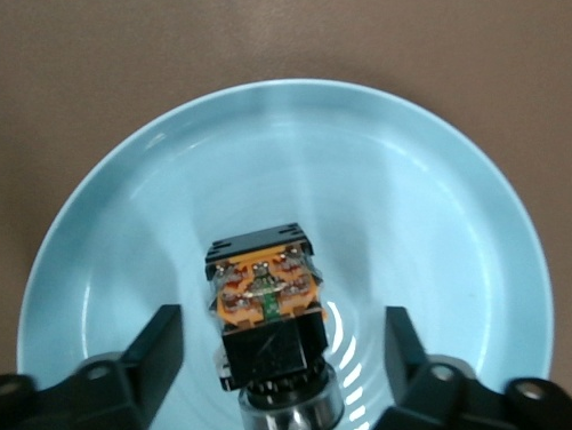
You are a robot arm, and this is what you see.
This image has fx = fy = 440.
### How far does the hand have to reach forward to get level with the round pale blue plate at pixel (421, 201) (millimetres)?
12 millimetres

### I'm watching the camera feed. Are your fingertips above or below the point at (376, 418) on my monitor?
above

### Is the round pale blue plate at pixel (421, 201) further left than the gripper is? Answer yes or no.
no

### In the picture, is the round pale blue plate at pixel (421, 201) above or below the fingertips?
above

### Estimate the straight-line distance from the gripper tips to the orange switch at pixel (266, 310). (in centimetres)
3.1 centimetres

